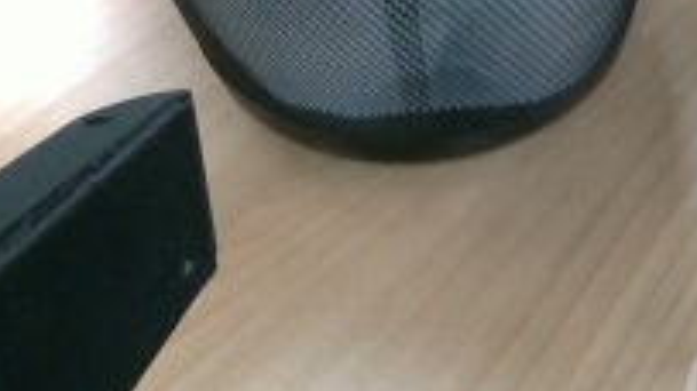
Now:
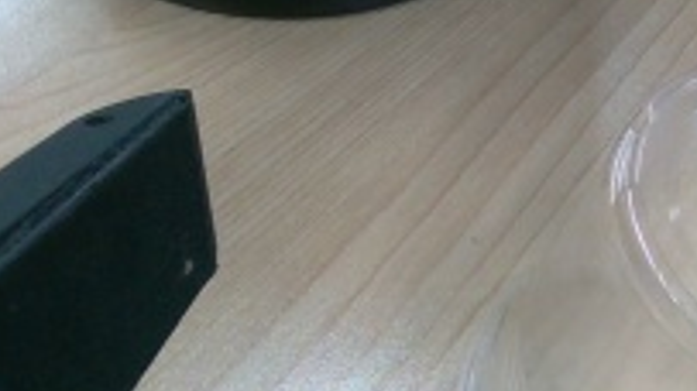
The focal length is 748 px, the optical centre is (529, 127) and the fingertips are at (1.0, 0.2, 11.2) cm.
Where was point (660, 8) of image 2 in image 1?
out of view
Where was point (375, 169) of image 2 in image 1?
[505, 302]
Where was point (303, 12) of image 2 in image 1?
[434, 155]
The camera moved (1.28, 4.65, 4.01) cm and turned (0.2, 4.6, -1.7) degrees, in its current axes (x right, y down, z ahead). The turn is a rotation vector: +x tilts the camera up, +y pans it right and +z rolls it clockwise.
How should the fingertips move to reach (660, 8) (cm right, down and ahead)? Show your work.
In image 1: out of view, so can't triangulate
Estimated depth ~ 26.0 cm
Right of the camera = (x - centre x) * depth / focal length = (660 - 529) * 26.0 / 748 = 4.6 cm
Down from the camera = (y - centre y) * depth / focal length = (8 - 127) * 26.0 / 748 = -4.1 cm
From the fingertips = (right, down, depth) - fingertips = (4.6, -4.1, 26.0) - (1.0, 0.2, 11.2) = (3.6, -4.3, 14.8) cm
If I closed now, would that point be between the fingertips? no
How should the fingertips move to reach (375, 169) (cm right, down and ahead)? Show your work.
In image 1: (505, 302)
Lens distortion: small
Without the rotation = (505, 302) rotated by (-0.2, -4.6, 1.7) degrees = (439, 304)
Disparity in y = 304 - 169 = 135 px
Pixels from centre = 304 - 127 = 177 px
Depth = (focal length * move down - pixels from centre * move ahead) / disparity = (748 * 4.65 - 177 * 4.01) / 135 = (3478.2 - 709.77) / 135 = 2768.43 / 135 = 20.5 cm
Right of the camera = (x - centre x) * depth / focal length = (375 - 529) * 20.5 / 748 = -4.2 cm
Down from the camera = (y - centre y) * depth / focal length = (169 - 127) * 20.5 / 748 = 1.2 cm
From the fingertips = (right, down, depth) - fingertips = (-4.2, 1.2, 20.5) - (1.0, 0.2, 11.2) = (-5.2, 1.0, 9.3) cm
If I closed now, would that point be between the fingertips? no
